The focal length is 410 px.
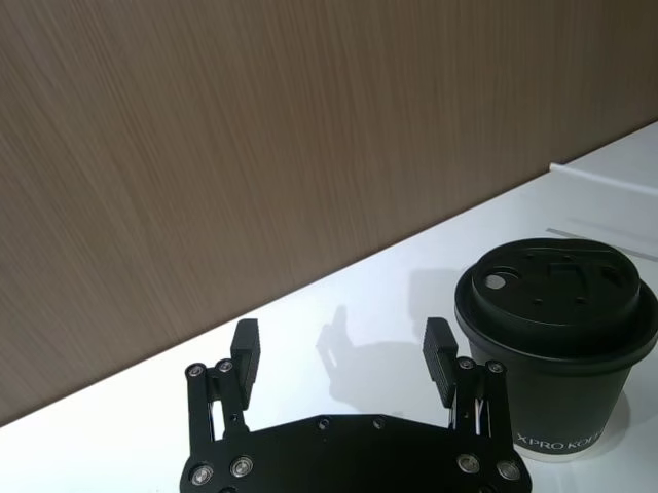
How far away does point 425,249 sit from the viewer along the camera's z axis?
43.5 cm

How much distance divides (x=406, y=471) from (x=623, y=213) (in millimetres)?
439

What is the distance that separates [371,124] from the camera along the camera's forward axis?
1.287 ft

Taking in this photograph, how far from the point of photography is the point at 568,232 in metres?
0.410

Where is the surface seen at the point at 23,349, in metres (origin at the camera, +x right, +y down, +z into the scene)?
(-0.250, 0.083, 0.329)

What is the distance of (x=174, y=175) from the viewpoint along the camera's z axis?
33.0 centimetres

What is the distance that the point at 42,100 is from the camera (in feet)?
0.897

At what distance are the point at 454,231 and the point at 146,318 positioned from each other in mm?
330

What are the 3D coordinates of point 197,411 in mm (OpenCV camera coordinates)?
(-47, 59, 145)

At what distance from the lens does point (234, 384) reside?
0.502 ft

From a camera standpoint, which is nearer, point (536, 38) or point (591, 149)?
point (536, 38)

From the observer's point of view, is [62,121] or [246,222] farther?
[246,222]

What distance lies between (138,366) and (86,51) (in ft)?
0.855

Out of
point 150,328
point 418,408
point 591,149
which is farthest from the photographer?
point 591,149

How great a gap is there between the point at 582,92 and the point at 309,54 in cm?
37.9

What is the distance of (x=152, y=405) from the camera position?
32.5 cm

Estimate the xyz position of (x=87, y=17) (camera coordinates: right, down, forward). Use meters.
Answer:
(-0.160, -0.154, 0.268)

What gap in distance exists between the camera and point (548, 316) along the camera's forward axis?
0.174 metres

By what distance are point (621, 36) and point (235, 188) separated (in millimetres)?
515

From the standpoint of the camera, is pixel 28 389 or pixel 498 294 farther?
pixel 28 389

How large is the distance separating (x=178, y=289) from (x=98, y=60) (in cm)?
19.2

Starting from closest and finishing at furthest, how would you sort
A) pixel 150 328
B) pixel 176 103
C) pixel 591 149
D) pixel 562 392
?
pixel 562 392, pixel 176 103, pixel 150 328, pixel 591 149

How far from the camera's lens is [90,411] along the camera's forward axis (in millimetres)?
332
